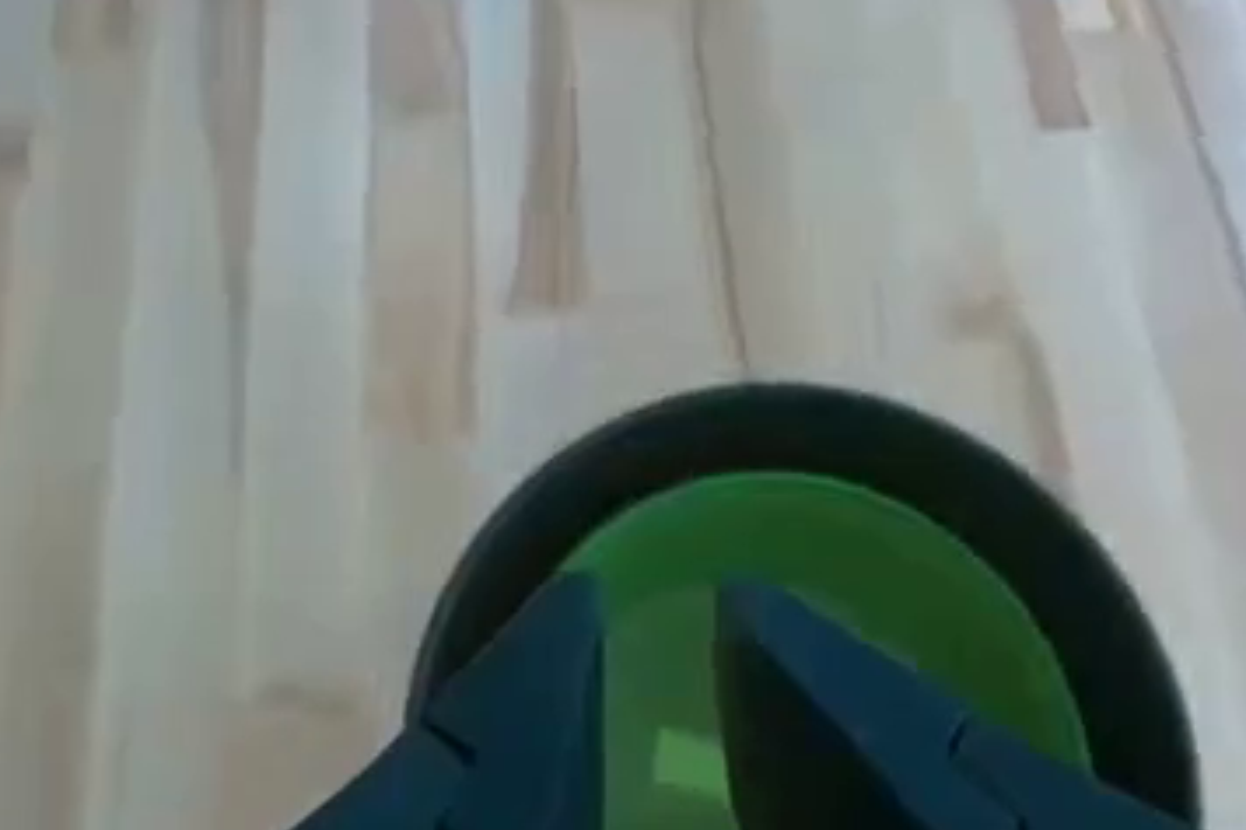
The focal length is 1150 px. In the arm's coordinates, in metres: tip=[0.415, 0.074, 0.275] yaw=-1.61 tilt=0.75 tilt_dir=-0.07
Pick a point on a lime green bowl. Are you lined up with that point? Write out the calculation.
Lime green bowl: pixel (904, 593)
Spot straight below the gripper: (589, 812)
Gap right in the image ≈ 0.063 m
Gap up in the image ≈ 0.035 m
Image right, in the arm's axes = (cos(yaw), sin(yaw)) = (cos(-1.61), sin(-1.61)) = (-0.039, -0.999)
Image up, in the arm's axes = (-sin(yaw), cos(yaw)) = (0.999, -0.039)
Move = gap right × image right + gap up × image up = 0.063 × (-0.039, -0.999) + 0.035 × (0.999, -0.039) = (0.033, -0.064) m
New position = tip + move = (0.415, 0.074) + (0.033, -0.064) = (0.448, 0.010) m
Length of the move = √(0.033² + (-0.064)²) = 0.072 m
Lined up (within 0.02 m)? 0.072 ≥ 0.02, so no
